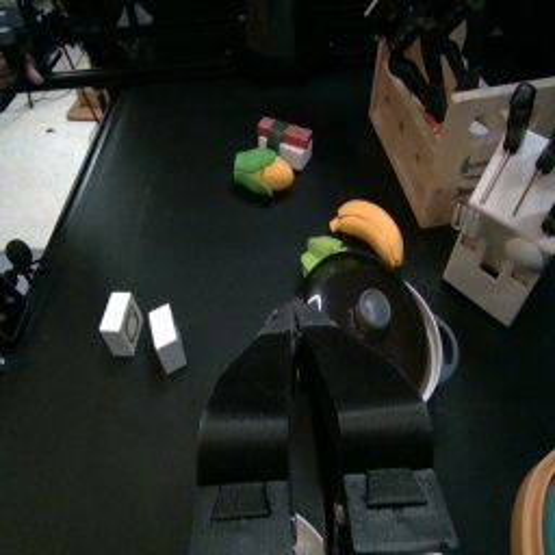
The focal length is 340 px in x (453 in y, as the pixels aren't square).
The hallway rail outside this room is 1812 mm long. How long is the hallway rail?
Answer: 1812 mm
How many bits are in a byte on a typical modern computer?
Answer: Eight bits
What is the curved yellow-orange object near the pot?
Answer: A toy banana
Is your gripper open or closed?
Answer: It looks closed
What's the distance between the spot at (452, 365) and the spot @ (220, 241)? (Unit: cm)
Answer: 29.8 centimetres
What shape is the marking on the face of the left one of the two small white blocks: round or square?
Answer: Round
